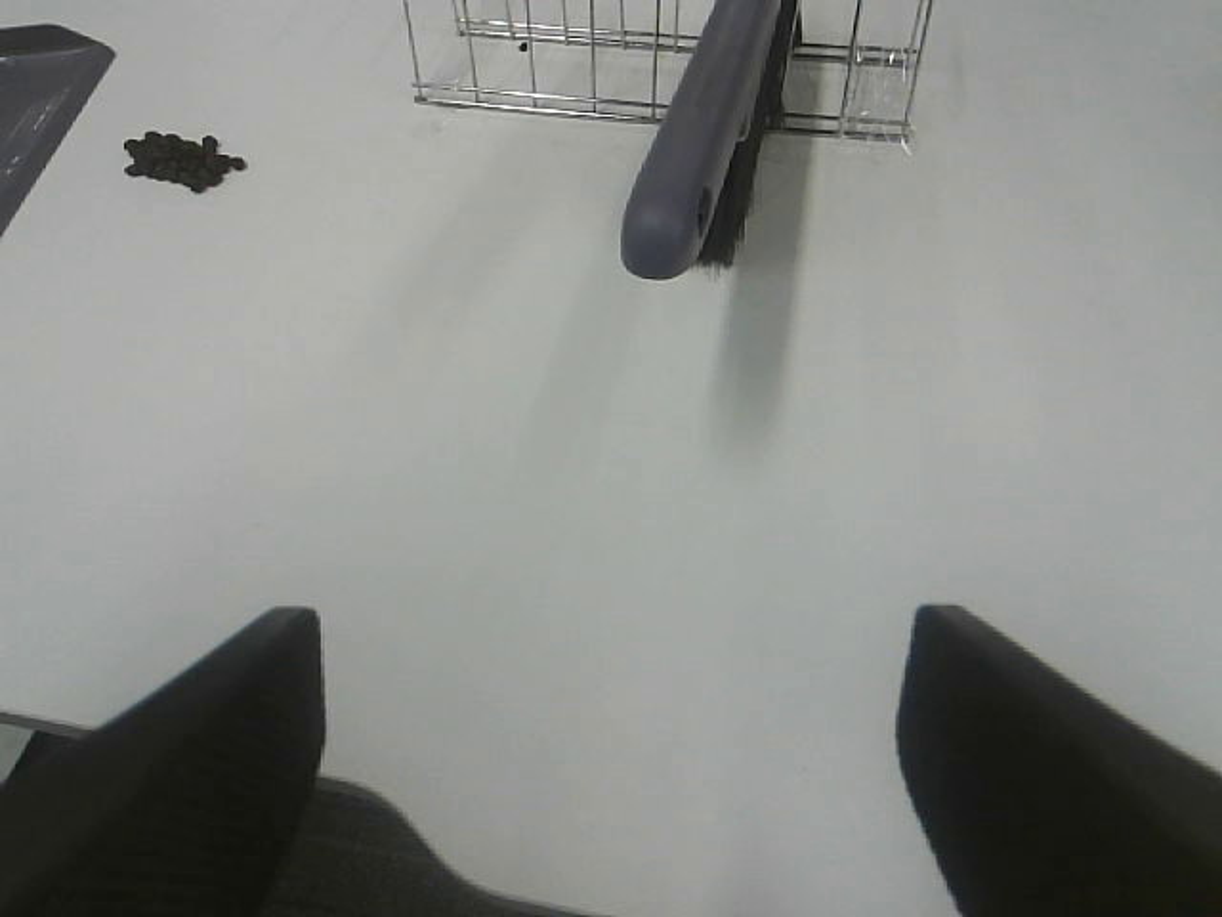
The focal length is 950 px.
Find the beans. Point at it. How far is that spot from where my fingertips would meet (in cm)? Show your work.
Where the fingertips would meet: pixel (612, 673), depth: about 12.0 cm
Beans: pixel (182, 157), depth: about 55.0 cm
Forward = object depth - fingertip depth = 55.0 - 12.0 = 43.0 cm
Right of the fingertips: about -24.5 cm
Down from the fingertips: about -18.4 cm
Straight-line distance = sqrt(forward^2 + right^2 + down^2) = sqrt(43.0^2 + (-24.5)^2 + (-18.4)^2) = 52.8 cm
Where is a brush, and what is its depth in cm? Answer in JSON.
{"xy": [707, 134], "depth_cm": 35.1}
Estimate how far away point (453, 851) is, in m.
0.318
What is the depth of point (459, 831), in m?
0.321
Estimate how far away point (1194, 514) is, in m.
0.389
